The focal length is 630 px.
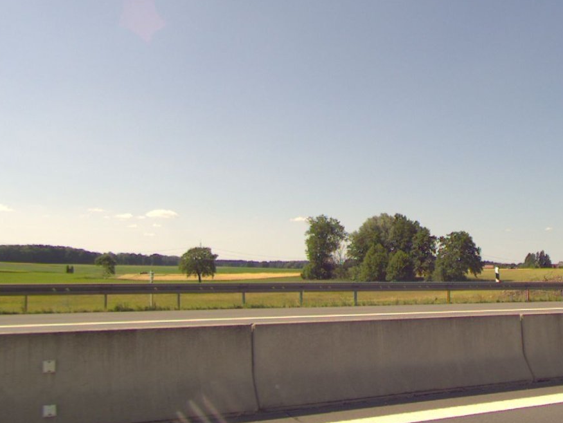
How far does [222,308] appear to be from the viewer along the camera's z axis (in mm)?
17842

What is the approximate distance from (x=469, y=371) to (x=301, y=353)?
2.09 metres

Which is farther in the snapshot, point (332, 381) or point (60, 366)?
point (332, 381)

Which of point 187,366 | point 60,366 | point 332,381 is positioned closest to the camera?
point 60,366

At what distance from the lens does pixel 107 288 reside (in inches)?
734

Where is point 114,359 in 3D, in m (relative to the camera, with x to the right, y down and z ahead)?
(-1.43, 1.25, 5.72)

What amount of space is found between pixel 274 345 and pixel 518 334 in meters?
3.24

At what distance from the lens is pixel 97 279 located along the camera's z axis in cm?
1860

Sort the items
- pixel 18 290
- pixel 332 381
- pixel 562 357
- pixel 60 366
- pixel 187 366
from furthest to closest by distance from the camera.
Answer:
pixel 18 290 → pixel 562 357 → pixel 332 381 → pixel 187 366 → pixel 60 366

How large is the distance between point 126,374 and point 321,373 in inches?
73.2

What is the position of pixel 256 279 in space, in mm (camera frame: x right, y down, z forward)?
(-737, 2070, 20247)

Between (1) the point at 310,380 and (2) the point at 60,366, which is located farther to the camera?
(1) the point at 310,380

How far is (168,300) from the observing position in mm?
19032

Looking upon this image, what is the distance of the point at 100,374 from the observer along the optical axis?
18.4ft

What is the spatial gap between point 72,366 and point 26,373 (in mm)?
352

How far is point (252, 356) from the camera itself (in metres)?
6.19

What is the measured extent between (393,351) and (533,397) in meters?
1.56

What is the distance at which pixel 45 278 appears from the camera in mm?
17945

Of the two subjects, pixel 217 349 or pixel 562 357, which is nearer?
pixel 217 349

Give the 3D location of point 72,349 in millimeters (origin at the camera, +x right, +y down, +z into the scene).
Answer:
(-1738, 1122, 5598)

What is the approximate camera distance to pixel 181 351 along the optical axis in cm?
593

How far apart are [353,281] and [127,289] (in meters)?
7.35

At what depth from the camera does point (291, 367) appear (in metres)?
6.33
